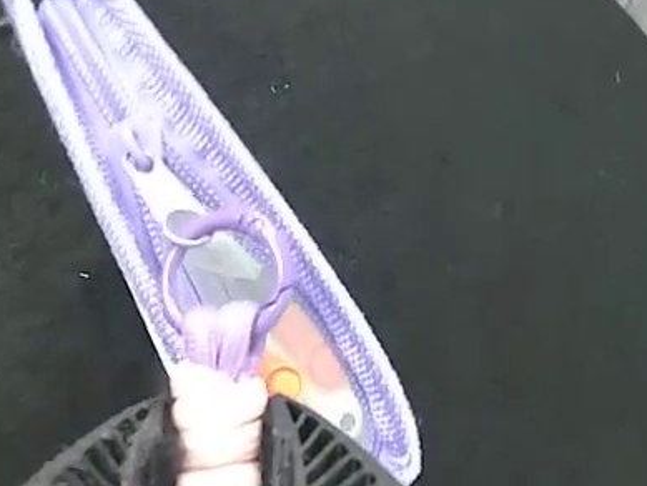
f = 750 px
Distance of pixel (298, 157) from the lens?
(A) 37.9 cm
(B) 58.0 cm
(A)
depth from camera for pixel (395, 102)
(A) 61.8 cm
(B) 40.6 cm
(B)
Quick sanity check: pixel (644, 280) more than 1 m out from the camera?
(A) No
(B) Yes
(A)
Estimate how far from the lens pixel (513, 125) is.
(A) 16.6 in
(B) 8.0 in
(A)
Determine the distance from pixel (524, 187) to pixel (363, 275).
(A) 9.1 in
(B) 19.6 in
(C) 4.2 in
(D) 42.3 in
(C)
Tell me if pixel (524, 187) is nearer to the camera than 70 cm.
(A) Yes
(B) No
(A)
